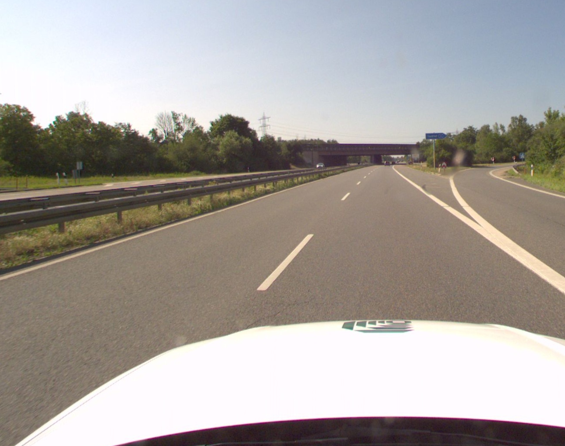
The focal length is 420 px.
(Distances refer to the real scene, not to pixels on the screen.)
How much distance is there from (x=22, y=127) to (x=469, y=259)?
88829 mm

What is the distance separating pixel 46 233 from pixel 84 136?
84353 millimetres

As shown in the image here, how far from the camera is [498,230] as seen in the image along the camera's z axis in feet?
27.7

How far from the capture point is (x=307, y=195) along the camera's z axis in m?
19.8

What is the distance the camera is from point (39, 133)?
8380cm

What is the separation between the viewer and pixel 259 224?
11.0m

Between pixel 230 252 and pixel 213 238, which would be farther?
pixel 213 238

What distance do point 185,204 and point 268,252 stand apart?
950 centimetres

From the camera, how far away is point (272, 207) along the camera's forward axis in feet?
49.3

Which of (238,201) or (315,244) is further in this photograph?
(238,201)

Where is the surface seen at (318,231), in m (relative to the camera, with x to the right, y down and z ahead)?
(0.86, 0.17, 9.51)

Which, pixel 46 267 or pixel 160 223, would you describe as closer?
pixel 46 267

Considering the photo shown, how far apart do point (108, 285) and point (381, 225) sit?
590 cm

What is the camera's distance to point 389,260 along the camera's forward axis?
6478mm

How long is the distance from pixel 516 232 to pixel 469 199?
25.4 ft

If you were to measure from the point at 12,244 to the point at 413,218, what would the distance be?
28.5ft

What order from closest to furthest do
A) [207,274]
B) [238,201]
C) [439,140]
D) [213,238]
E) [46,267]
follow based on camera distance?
[207,274]
[46,267]
[213,238]
[238,201]
[439,140]

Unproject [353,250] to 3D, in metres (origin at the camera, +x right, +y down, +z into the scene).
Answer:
(1.28, 0.46, 7.38)

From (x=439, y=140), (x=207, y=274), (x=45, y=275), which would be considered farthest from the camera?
(x=439, y=140)

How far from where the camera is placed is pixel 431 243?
297 inches

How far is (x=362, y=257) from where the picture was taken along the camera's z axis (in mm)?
6857

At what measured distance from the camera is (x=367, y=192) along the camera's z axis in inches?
813

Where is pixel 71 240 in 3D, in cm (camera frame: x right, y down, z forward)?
(-405, 26, 971)
